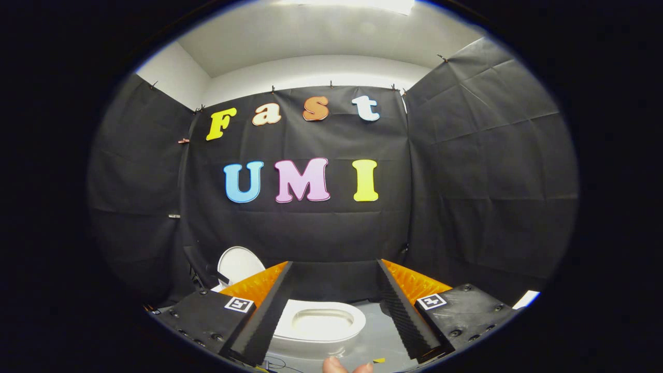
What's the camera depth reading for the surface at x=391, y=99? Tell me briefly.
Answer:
Looks like 1113 millimetres.
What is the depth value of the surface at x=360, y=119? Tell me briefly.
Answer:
I'd say 1095 millimetres.
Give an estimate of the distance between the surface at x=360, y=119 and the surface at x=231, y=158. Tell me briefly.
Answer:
About 1004 millimetres, straight-line.
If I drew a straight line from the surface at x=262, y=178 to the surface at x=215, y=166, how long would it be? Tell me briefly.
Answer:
I get 447 millimetres.
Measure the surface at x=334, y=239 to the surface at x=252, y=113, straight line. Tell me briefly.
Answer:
Looks like 1236 millimetres.
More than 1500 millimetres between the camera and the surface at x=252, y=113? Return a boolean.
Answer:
False
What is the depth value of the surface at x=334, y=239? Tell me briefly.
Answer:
Around 1052 millimetres.
